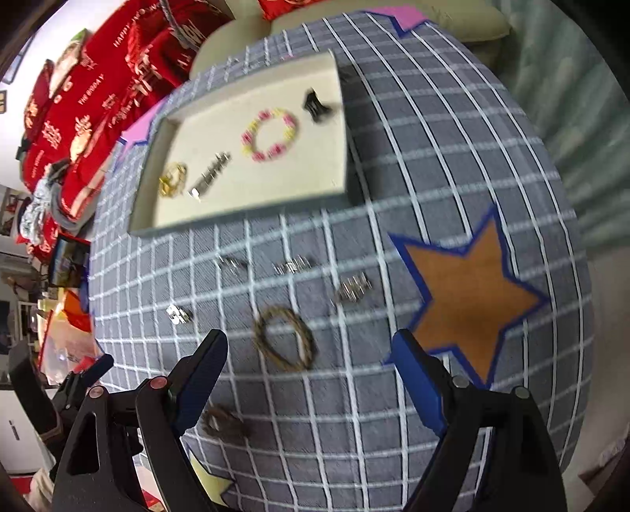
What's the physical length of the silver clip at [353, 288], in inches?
1.4 inches
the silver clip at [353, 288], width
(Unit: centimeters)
2.0 centimeters
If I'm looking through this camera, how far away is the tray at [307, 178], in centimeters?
21.6 centimeters
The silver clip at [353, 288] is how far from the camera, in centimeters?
19.1 centimeters
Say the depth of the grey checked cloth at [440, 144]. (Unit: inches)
7.1 inches
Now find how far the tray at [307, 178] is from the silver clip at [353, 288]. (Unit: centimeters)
11.0 centimeters
